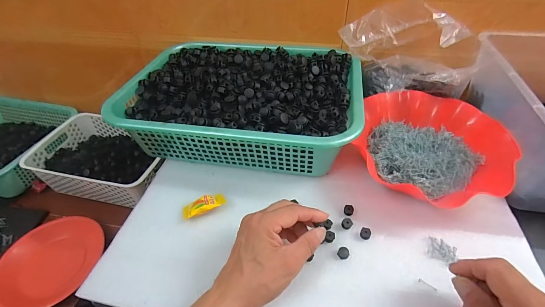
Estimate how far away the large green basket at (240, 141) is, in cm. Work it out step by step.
Edges: (108, 98), (363, 128)
True span: about 46.0 cm
Span in pixels = sqrt((363 - 108)^2 + (128 - 98)^2) = 257 px
Focal length: about 280 px
Depth = focal length * true span / span in pixels = 280 * 46.0 / 257 = 50.1 cm
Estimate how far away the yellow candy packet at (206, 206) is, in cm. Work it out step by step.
Edges: (182, 216), (224, 196)
True span: about 6.5 cm
Span in pixels = sqrt((224 - 182)^2 + (216 - 196)^2) = 47 px
Depth = focal length * true span / span in pixels = 280 * 6.5 / 47 = 38.7 cm
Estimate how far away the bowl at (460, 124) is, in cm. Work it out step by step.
Edges: (353, 140), (514, 187)
True span: about 26.1 cm
Span in pixels = sqrt((514 - 353)^2 + (187 - 140)^2) = 168 px
Depth = focal length * true span / span in pixels = 280 * 26.1 / 168 = 43.5 cm
